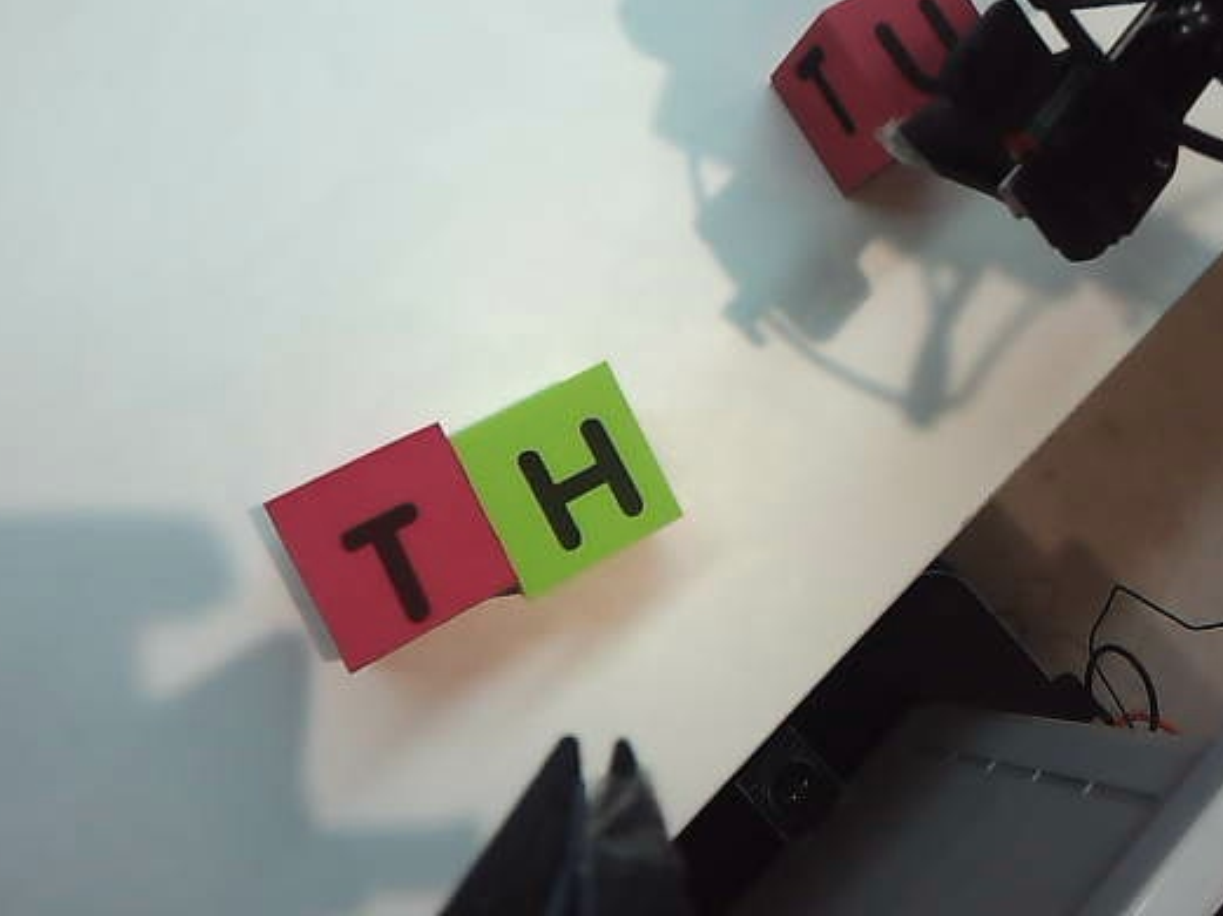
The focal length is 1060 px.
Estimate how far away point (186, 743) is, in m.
0.317
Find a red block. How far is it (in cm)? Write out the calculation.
Pixel: (860, 69)
Opposite edges: (801, 125), (975, 9)
Span in the image = sqrt((975 - 801)^2 + (125 - 9)^2) = 209 px
Real span ≈ 7.0 cm
Distance = focal length * real span / span in the image = 1060 * 7.0 / 209 = 35.5 cm
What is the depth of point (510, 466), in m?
0.302
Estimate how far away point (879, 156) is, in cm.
36.3
